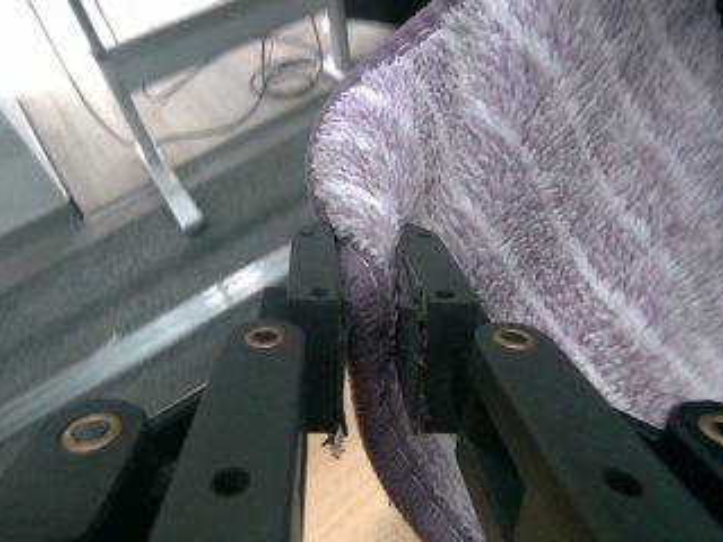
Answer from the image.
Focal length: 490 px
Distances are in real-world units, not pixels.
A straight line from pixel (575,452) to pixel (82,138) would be 2016 mm long.
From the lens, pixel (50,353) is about 1142 mm away.
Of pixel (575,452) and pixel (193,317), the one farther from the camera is pixel (193,317).
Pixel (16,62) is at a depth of 2009 mm.
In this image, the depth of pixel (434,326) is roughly 83 mm.
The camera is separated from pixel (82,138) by 1709 mm.
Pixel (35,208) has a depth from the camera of 1326 mm.
